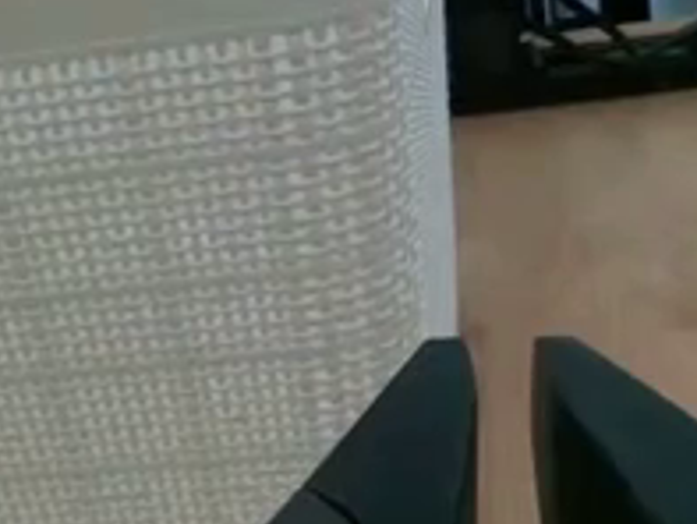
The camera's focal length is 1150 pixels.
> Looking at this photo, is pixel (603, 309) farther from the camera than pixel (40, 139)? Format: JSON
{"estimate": true}
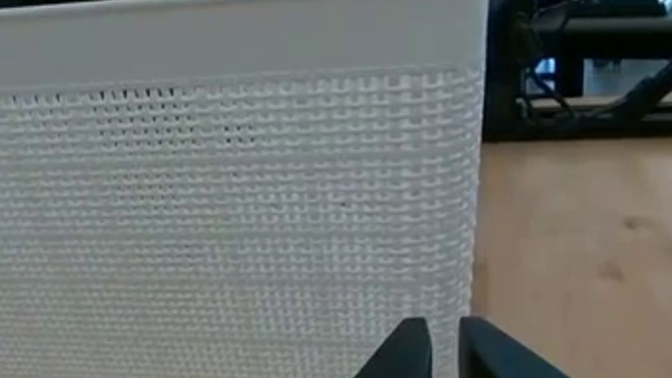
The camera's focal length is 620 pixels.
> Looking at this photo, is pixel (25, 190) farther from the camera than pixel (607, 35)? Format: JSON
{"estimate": false}
